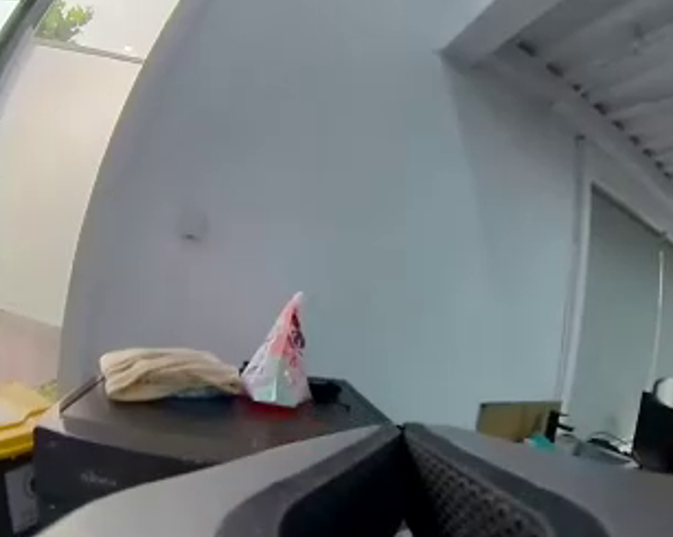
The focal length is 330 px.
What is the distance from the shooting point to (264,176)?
119.8cm

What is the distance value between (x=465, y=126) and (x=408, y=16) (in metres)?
0.636

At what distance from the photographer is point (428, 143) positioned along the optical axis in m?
1.391

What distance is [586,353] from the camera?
185.2cm

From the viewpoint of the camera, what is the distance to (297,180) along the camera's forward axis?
122.9cm

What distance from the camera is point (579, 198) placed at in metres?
1.686

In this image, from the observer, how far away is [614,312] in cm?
197.9

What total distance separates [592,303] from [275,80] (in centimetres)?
237.8

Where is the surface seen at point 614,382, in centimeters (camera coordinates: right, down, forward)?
(217.1, 92.9, 196.9)

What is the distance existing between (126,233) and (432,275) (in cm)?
117.9

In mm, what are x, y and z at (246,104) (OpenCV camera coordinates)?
(-352, -614, 1184)

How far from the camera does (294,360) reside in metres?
0.714

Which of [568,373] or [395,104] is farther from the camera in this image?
[568,373]

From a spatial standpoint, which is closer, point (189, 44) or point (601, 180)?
point (189, 44)

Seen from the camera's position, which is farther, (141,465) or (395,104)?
(395,104)

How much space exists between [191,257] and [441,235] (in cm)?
99.9

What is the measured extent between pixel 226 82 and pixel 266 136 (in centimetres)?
26.9

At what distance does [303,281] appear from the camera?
1.226 metres

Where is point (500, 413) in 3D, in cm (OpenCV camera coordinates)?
(80.2, 73.7, 143.6)

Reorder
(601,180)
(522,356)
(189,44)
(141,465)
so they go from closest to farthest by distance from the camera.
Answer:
(141,465)
(189,44)
(522,356)
(601,180)

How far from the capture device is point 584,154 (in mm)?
1710

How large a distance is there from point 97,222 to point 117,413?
0.821 m

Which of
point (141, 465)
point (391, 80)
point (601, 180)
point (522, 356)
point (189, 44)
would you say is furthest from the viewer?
point (601, 180)
